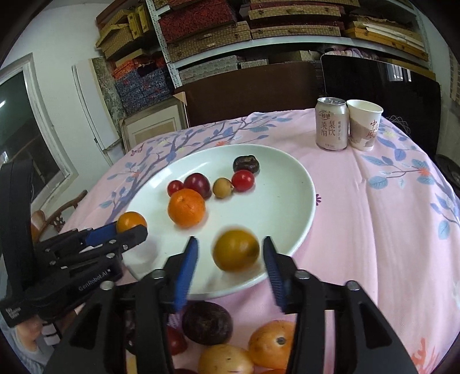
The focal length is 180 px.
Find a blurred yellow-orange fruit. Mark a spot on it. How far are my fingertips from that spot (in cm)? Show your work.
Where the fingertips would meet: pixel (232, 245), depth ≈ 12.9 cm
Blurred yellow-orange fruit: pixel (236, 250), depth ≈ 12.8 cm
Ahead = object depth − fingertip depth = 12.8 − 12.9 = -0.1 cm
Right of the fingertips ≈ 0.3 cm
Down from the fingertips ≈ 0.4 cm
Total distance = √(ahead² + right² + down²) = √((-0.1)² + 0.3² + 0.4²) = 0.5 cm
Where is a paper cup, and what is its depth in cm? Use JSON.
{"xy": [364, 125], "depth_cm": 21.9}
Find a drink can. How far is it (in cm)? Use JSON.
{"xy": [331, 128], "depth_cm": 25.0}
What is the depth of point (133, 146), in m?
1.224
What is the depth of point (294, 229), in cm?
15.8
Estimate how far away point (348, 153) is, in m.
0.258
